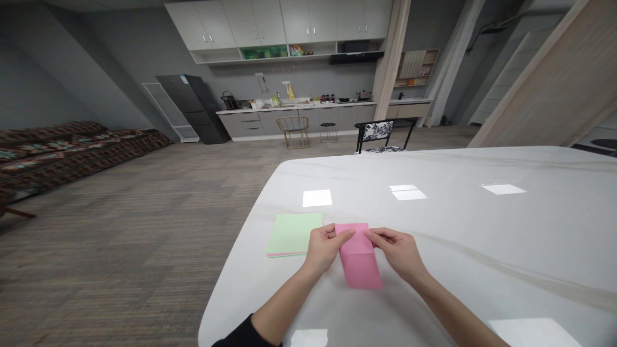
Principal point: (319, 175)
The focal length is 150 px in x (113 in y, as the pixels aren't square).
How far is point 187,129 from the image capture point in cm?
368.2

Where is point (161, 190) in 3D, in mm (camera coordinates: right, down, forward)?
(-2099, 265, 2025)

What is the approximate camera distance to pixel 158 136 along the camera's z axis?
150.20 inches

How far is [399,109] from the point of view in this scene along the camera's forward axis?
354.9 centimetres

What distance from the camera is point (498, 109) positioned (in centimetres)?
194.9

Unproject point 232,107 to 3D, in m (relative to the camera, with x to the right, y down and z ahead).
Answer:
(-2.004, -2.081, 3.511)

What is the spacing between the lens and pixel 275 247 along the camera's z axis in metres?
0.40

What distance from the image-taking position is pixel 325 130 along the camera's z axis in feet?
10.88

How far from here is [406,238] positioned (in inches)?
11.21

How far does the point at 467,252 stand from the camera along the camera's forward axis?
36.2cm

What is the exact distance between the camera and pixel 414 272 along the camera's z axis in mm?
251

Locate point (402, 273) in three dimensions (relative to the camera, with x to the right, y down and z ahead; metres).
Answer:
(0.138, 0.219, 0.257)
